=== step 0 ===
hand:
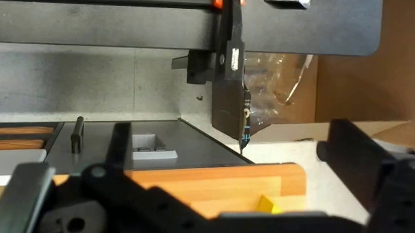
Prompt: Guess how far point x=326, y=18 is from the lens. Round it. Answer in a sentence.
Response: Along the camera's viewing axis, point x=326, y=18 is 37cm out.

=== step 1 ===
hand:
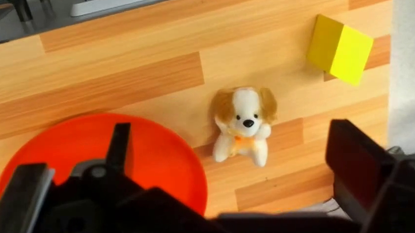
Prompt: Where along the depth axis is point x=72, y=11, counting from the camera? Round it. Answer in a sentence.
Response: Measured from the camera, point x=72, y=11 is 36cm away.

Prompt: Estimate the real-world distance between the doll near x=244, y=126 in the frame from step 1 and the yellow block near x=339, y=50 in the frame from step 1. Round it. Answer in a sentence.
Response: The distance from the doll near x=244, y=126 in the frame from step 1 to the yellow block near x=339, y=50 in the frame from step 1 is 10cm.

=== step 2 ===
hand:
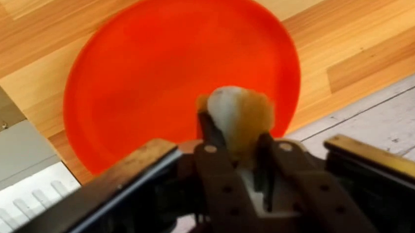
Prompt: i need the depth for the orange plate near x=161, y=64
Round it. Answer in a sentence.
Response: The distance between the camera and the orange plate near x=161, y=64 comes out to 26cm.

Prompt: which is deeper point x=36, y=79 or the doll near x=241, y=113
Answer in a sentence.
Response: Checking point x=36, y=79 against the doll near x=241, y=113, the farther from the camera turns out to be point x=36, y=79.

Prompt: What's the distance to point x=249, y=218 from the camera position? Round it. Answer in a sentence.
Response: Looking through the camera, point x=249, y=218 is about 9cm away.

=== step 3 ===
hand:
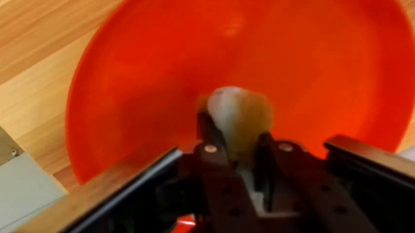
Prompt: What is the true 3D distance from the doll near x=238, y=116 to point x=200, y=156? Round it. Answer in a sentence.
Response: The real-world distance between the doll near x=238, y=116 and point x=200, y=156 is approximately 4cm.

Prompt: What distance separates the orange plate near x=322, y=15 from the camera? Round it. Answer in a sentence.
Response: The distance from the camera to the orange plate near x=322, y=15 is 18cm.

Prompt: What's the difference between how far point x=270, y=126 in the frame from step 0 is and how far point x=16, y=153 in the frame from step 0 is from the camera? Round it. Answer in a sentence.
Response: With point x=16, y=153 in the frame from step 0 set to zero depth, point x=270, y=126 in the frame from step 0 sits at 21cm.

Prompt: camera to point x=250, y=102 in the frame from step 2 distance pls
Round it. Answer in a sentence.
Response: The z-distance from the camera to point x=250, y=102 in the frame from step 2 is 16cm.

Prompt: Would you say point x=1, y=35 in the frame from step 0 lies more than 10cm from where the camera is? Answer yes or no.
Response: Yes.

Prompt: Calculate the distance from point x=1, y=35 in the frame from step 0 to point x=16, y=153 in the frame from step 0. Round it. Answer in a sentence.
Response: The actual distance between point x=1, y=35 in the frame from step 0 and point x=16, y=153 in the frame from step 0 is close to 33cm.

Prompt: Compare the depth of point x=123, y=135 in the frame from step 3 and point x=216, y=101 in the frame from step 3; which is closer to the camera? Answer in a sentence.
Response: Between point x=123, y=135 in the frame from step 3 and point x=216, y=101 in the frame from step 3, the one that comes first in depth is point x=216, y=101 in the frame from step 3.

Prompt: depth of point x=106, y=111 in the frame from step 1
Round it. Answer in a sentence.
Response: The z-distance from the camera to point x=106, y=111 in the frame from step 1 is 29cm.

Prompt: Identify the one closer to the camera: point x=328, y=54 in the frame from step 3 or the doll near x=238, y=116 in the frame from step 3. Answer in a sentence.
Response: Between point x=328, y=54 in the frame from step 3 and the doll near x=238, y=116 in the frame from step 3, the one that comes first in depth is the doll near x=238, y=116 in the frame from step 3.

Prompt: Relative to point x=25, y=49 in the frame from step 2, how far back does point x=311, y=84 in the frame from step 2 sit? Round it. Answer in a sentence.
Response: The depth offset of point x=311, y=84 in the frame from step 2 relative to point x=25, y=49 in the frame from step 2 is 9cm.

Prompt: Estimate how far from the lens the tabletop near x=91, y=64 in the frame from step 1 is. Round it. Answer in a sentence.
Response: The tabletop near x=91, y=64 in the frame from step 1 appears at a camera distance of 27cm.

